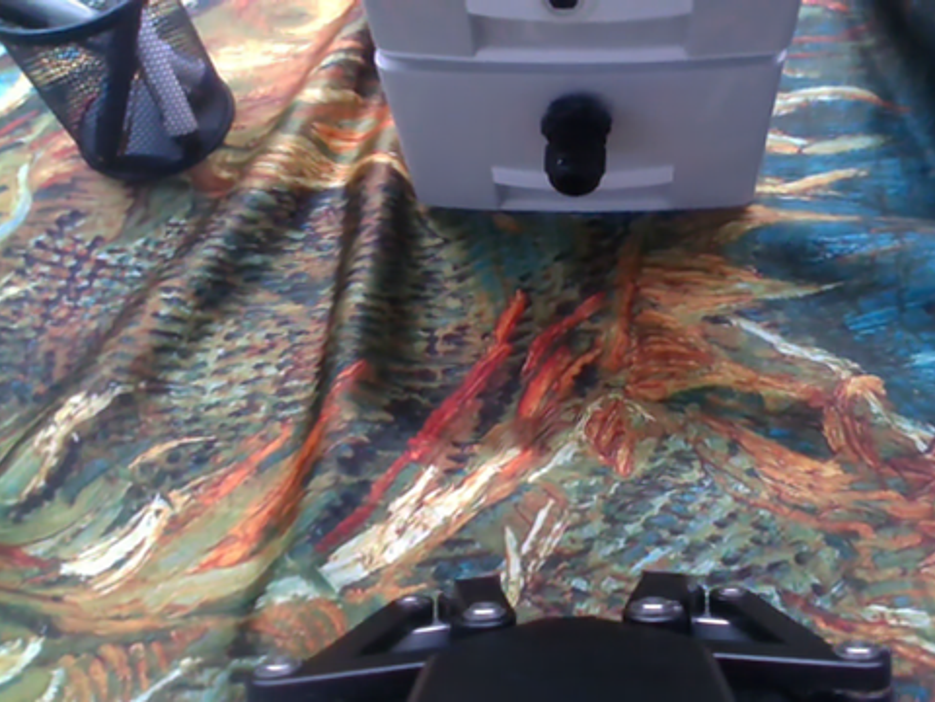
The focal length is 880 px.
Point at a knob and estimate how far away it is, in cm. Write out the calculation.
Location: (575, 123)
Edge pixels: (576, 94), (576, 195)
Span in the image = 195 - 94 = 101 px
Real span ~ 4.2 cm
Depth = focal length * real span / span in the image = 880 * 4.2 / 101 = 36.6 cm
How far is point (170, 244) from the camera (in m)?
0.429
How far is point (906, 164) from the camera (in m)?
0.441
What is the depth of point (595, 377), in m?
0.380
